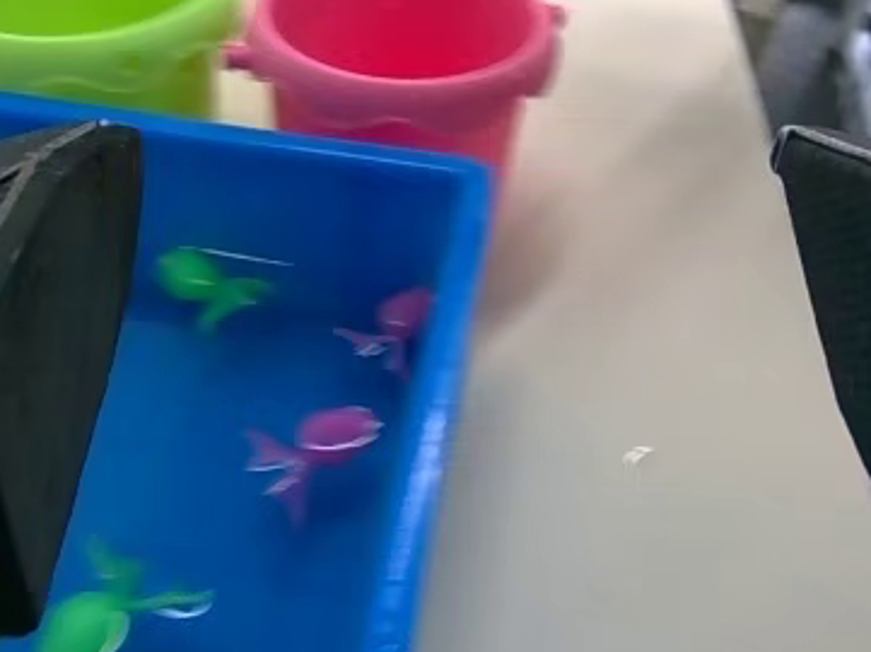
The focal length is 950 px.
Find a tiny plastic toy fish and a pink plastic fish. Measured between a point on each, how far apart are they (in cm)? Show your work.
Tiny plastic toy fish: at (194, 278), depth ≈ 32.0 cm
Pink plastic fish: at (401, 315), depth ≈ 30.5 cm
Offset across the image ≈ 7.1 cm
Depth offset = 32.0 - 30.5 = 1.5 cm
Straight-line distance = √(offset across the image² + depth offset²) = √(7.1² + 1.5²) = 7.3 cm
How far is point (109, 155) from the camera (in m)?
0.087
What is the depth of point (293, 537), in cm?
25.3
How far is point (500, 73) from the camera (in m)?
0.313
